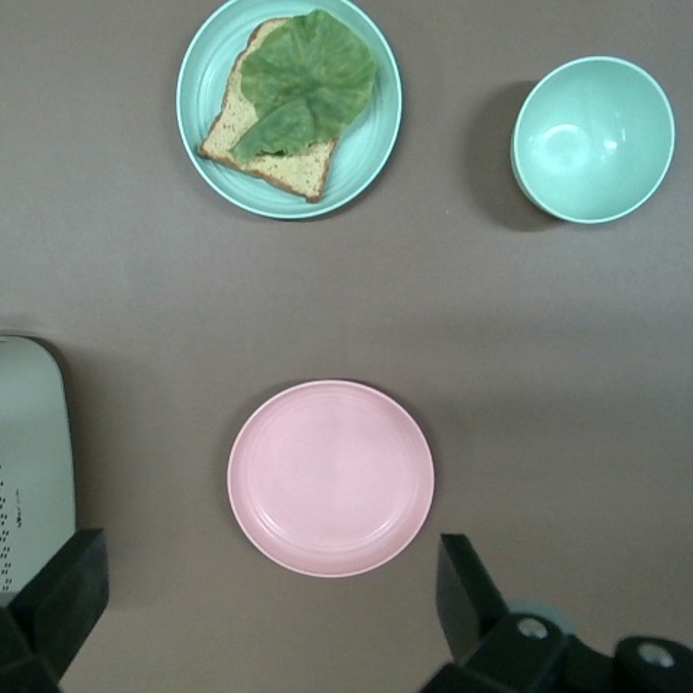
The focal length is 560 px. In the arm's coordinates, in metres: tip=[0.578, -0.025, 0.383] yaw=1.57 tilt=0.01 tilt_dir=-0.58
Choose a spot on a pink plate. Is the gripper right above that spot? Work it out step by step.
Pink plate: pixel (331, 462)
Spot straight below the gripper: (302, 377)
Gap right in the image ~ 0.027 m
Gap up in the image ~ -0.086 m
Image right, in the arm's axes = (cos(yaw), sin(yaw)) = (cos(1.57), sin(1.57)) = (0.001, 1.000)
Image up, in the arm's axes = (-sin(yaw), cos(yaw)) = (-1.000, 0.001)
Move = gap right * image right + gap up * image up = 0.027 * (0.001, 1.000) + (-0.086) * (-1.000, 0.001) = (0.086, 0.027) m
Goal = tip + move = (0.578, -0.025) + (0.086, 0.027) = (0.664, 0.002) m
Distance to move = sqrt(0.086**2 + 0.027**2) = 0.090 m
Lined up (within 0.02 m)? 0.090 >= 0.02, so no
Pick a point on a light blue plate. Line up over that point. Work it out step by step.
Light blue plate: pixel (367, 143)
Spot straight below the gripper: (302, 377)
Gap right in the image ~ 0.065 m
Gap up in the image ~ 0.216 m
Image right, in the arm's axes = (cos(yaw), sin(yaw)) = (cos(1.57), sin(1.57)) = (0.001, 1.000)
Image up, in the arm's axes = (-sin(yaw), cos(yaw)) = (-1.000, 0.001)
Move = gap right * image right + gap up * image up = 0.065 * (0.001, 1.000) + 0.216 * (-1.000, 0.001) = (-0.216, 0.065) m
Goal = tip + move = (0.578, -0.025) + (-0.216, 0.065) = (0.362, 0.040) m
Distance to move = sqrt((-0.216)**2 + 0.065**2) = 0.226 m
Lined up before the move (within 0.02 m)? 0.226 >= 0.02, so no
